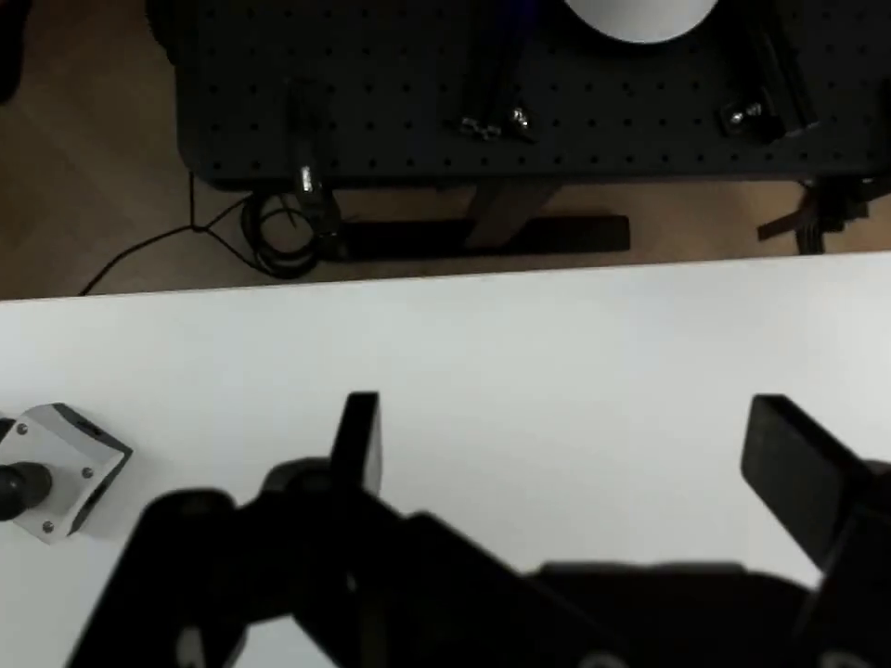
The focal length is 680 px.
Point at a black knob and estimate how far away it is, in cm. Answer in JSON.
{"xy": [9, 490], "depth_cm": 45.7}
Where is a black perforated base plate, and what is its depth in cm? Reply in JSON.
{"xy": [624, 100], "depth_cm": 56.4}
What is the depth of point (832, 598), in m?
0.081
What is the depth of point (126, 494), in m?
0.560
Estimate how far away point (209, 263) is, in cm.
130.8
